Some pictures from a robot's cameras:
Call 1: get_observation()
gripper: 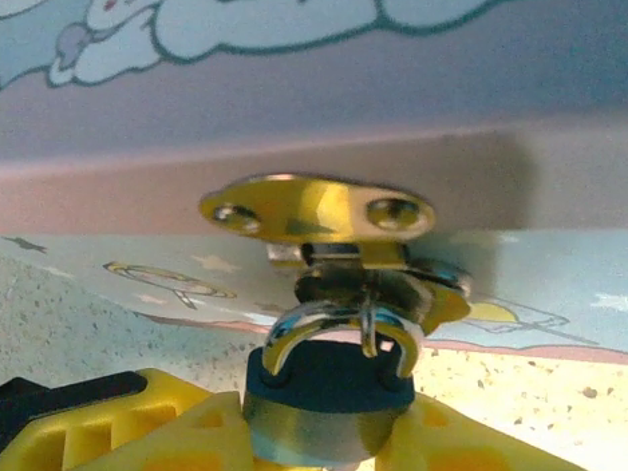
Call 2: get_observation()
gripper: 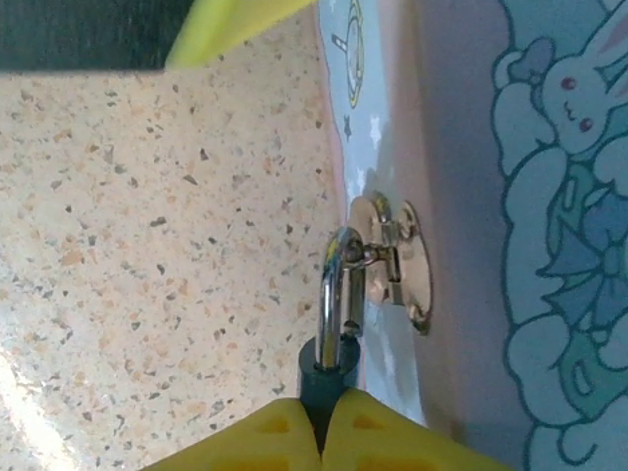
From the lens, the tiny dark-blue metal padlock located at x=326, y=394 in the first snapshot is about 77 mm away.
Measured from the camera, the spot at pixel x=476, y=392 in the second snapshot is 84 mm away.
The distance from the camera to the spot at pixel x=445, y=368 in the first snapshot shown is 170 mm.
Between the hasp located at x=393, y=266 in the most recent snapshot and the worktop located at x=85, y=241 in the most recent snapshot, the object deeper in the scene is the worktop.
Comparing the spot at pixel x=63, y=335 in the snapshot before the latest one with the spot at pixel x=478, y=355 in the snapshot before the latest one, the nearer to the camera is the spot at pixel x=478, y=355 in the snapshot before the latest one.
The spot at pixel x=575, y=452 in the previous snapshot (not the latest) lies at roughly 156 mm from the camera.
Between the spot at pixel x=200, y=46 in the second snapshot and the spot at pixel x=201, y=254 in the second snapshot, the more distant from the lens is the spot at pixel x=201, y=254 in the second snapshot.
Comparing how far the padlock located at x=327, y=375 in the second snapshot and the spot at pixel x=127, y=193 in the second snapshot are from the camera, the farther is the spot at pixel x=127, y=193 in the second snapshot.
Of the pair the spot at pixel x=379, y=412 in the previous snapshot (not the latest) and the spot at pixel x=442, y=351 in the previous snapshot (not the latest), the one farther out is the spot at pixel x=442, y=351 in the previous snapshot (not the latest).
